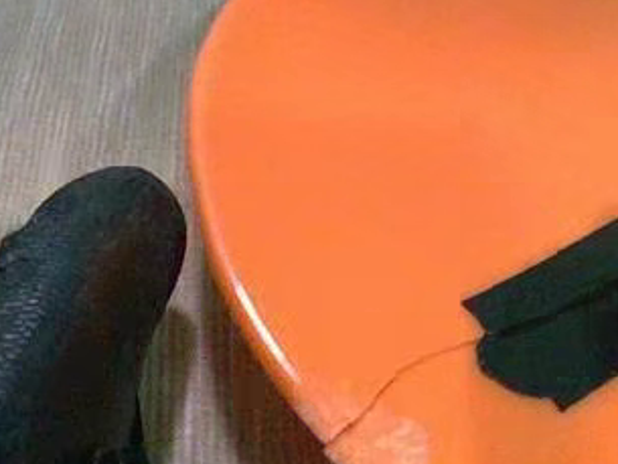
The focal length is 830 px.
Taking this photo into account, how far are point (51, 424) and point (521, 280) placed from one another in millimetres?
62

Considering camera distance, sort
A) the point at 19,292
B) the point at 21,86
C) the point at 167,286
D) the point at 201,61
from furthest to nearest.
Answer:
the point at 21,86
the point at 201,61
the point at 167,286
the point at 19,292

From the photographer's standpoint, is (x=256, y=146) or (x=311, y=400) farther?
(x=256, y=146)

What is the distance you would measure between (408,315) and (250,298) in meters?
0.019

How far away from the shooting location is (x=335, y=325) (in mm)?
97

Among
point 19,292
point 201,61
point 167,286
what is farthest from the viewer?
point 201,61

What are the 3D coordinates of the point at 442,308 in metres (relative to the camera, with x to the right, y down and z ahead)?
(0.016, 0.009, 0.102)

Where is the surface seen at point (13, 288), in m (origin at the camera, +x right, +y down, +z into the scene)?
(-0.026, 0.005, 0.074)

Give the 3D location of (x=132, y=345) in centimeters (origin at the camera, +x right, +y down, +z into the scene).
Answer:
(-1.8, 1.1, 8.6)

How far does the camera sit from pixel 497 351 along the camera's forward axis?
9.9 centimetres

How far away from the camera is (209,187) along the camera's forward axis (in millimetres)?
108

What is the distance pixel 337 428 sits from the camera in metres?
0.090

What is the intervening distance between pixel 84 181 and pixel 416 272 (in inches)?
1.63

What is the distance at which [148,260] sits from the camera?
0.295 ft

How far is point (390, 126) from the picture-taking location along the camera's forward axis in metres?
0.120

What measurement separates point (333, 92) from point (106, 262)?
0.172 feet

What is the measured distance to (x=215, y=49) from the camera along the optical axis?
4.80 inches

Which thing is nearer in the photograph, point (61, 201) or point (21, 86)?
point (61, 201)

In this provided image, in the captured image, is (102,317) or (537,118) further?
(537,118)

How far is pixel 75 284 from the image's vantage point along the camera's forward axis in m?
0.074

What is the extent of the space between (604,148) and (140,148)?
0.250ft

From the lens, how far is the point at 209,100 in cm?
11.7
